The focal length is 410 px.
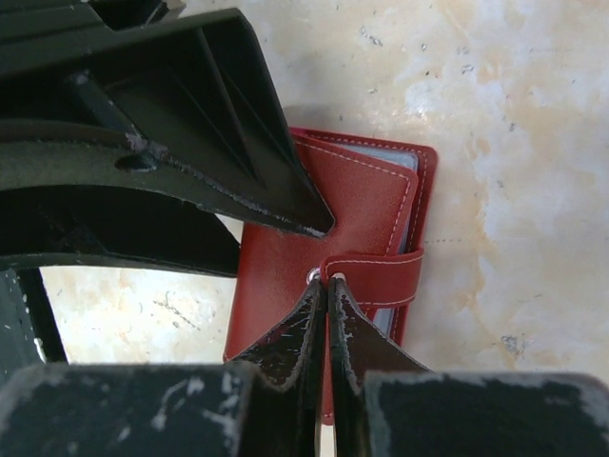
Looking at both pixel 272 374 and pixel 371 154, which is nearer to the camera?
pixel 272 374

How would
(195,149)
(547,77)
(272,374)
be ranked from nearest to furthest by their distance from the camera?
(272,374) < (195,149) < (547,77)

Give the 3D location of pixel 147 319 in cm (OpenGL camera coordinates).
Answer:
(-9.0, -5.2, -24.2)

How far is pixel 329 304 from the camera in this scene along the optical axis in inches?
4.74

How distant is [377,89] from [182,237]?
10.0 centimetres

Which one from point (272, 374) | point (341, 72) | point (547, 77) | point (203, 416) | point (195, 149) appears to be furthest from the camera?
point (341, 72)

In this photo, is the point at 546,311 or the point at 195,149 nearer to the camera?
the point at 195,149

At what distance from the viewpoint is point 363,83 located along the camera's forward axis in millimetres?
171

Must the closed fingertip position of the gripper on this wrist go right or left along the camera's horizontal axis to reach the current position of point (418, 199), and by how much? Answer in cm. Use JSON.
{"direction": "right", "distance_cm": 3.7}

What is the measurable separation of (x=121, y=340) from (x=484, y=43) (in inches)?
9.71

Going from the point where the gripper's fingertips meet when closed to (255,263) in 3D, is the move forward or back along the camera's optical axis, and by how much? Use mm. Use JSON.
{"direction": "forward", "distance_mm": 26}

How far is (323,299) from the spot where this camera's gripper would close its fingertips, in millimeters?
23

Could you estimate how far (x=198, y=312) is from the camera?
0.23 metres

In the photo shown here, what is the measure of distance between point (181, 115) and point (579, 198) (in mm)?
143

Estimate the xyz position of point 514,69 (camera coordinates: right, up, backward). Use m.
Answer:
(0.079, 0.060, -0.148)

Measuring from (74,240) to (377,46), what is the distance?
0.13 meters

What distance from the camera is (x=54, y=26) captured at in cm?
8.5

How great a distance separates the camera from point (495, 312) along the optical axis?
0.549 ft

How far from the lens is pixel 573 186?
148mm

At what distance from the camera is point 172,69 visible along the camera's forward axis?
0.390 feet

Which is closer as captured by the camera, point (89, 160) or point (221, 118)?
point (89, 160)

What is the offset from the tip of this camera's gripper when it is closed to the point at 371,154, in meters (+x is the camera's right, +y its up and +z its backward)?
(0.019, 0.051, -0.016)

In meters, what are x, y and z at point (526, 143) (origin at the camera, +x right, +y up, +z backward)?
(0.085, 0.033, -0.151)

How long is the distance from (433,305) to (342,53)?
115 millimetres

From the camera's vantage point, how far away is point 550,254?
15.5 cm

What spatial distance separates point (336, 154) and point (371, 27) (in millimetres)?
56

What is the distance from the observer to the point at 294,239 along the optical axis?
16.6cm
